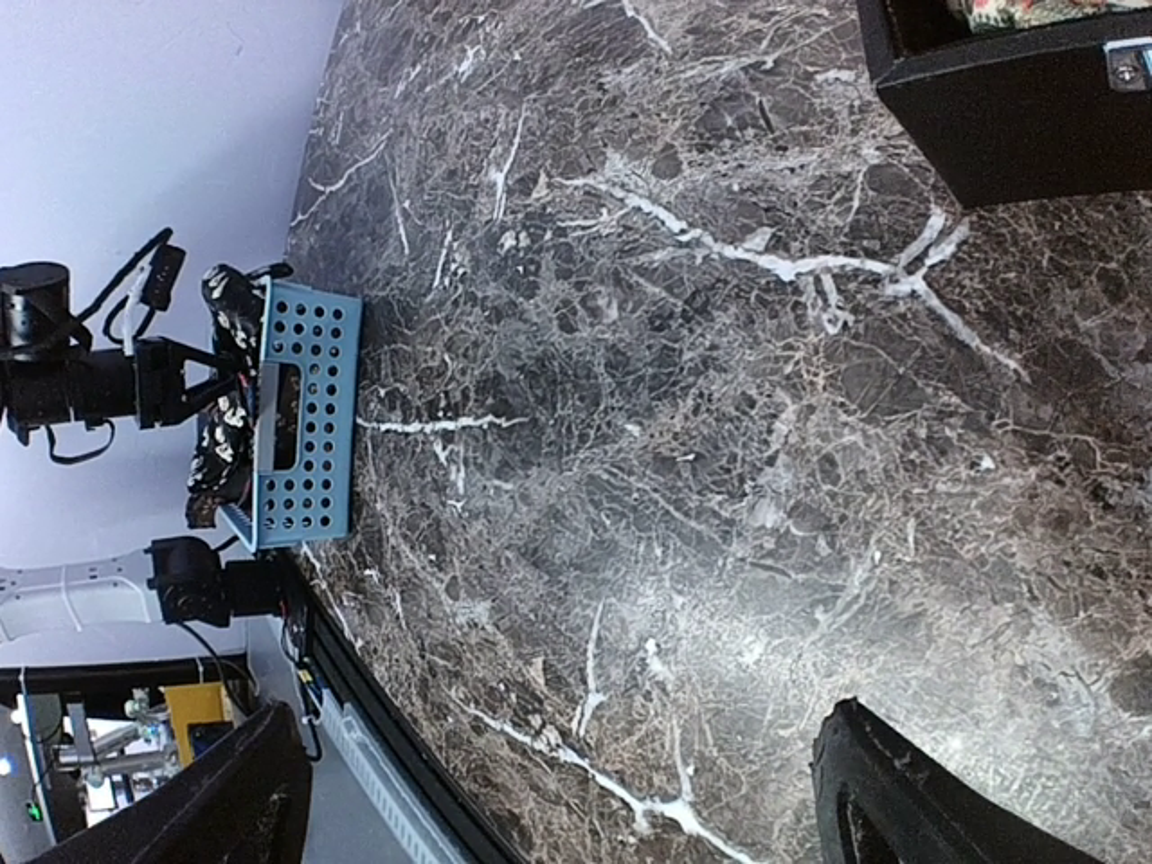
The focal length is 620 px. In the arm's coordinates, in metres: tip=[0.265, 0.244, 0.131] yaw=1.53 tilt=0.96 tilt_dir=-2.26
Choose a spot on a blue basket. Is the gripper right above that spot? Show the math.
Blue basket: at (301, 503)
Going straight down, the gripper lands at: (855, 614)
Error right in the picture ~ -0.392 m
Error up in the picture ~ 0.023 m
Picture right, in the arm's axes = (cos(yaw), sin(yaw)) = (cos(1.53), sin(1.53)) = (0.041, 0.999)
Picture up, in the arm's axes = (-sin(yaw), cos(yaw)) = (-0.999, 0.041)
Move = error right * picture right + error up * picture up = -0.392 * (0.041, 0.999) + 0.023 * (-0.999, 0.041) = (-0.039, -0.391) m
Goal = tip + move = (0.265, 0.244) + (-0.039, -0.391) = (0.226, -0.147) m
Distance to move = sqrt((-0.039)**2 + (-0.391)**2) = 0.393 m
Lined up (within 0.02 m)? 0.393 >= 0.02, so no
